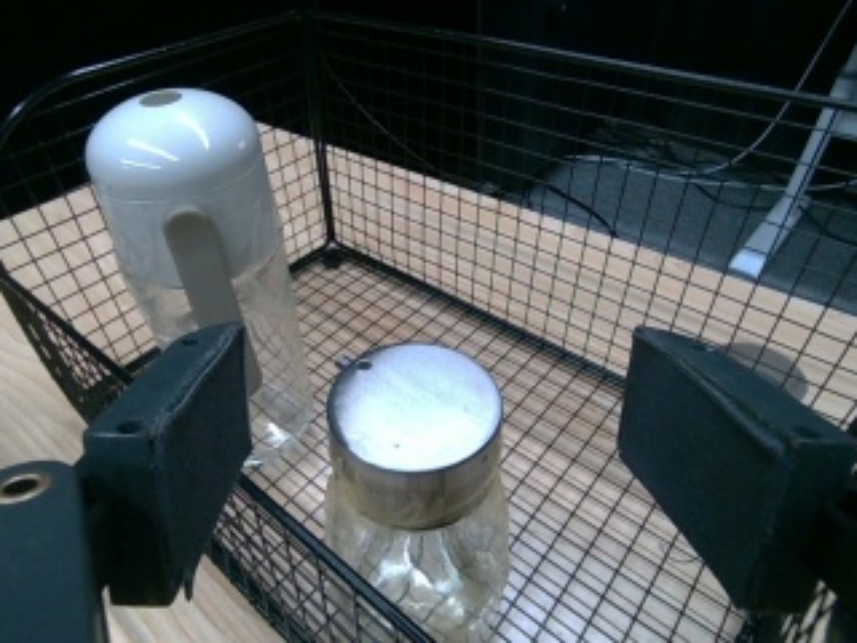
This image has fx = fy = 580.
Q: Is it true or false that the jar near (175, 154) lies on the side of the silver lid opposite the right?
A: true
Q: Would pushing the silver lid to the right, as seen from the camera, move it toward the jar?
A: no
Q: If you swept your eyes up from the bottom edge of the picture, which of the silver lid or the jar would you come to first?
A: the silver lid
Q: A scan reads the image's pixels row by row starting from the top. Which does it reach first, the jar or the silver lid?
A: the jar
